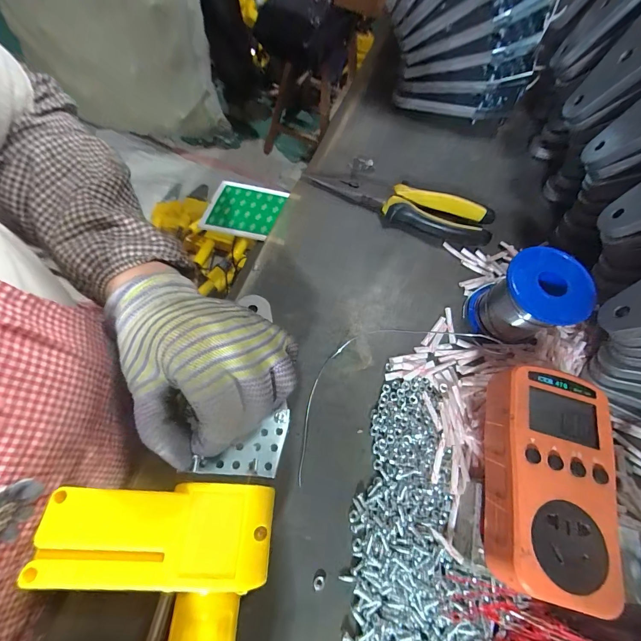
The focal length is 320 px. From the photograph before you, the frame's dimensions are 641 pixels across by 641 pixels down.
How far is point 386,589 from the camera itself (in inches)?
8.03

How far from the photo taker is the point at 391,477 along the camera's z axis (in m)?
0.230

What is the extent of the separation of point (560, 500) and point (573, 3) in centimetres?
42.7

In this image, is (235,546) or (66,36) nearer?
(235,546)

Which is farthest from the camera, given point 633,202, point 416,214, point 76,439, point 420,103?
point 420,103

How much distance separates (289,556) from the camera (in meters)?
0.210

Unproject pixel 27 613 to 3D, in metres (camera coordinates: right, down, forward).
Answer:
(-0.166, 0.166, 0.184)

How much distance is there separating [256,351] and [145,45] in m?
1.302

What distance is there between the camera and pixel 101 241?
216 mm

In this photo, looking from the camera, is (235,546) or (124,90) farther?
(124,90)

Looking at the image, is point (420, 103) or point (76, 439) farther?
point (420, 103)

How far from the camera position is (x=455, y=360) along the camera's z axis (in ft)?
0.880

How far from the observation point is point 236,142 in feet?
4.906

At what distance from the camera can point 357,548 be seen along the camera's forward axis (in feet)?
0.703

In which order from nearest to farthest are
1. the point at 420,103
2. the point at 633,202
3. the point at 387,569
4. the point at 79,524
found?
the point at 79,524 < the point at 387,569 < the point at 633,202 < the point at 420,103

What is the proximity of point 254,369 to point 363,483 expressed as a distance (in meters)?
0.121

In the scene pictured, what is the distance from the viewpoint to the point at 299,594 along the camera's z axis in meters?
0.203

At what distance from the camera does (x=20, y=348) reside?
15.8 centimetres

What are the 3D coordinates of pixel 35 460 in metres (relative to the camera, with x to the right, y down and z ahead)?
(-0.143, 0.070, 0.162)

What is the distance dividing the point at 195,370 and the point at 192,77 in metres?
1.366

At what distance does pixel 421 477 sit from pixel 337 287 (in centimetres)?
16.2

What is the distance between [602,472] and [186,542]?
0.759ft

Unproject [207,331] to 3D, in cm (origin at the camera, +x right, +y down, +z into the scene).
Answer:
(-6.1, 0.6, 17.6)
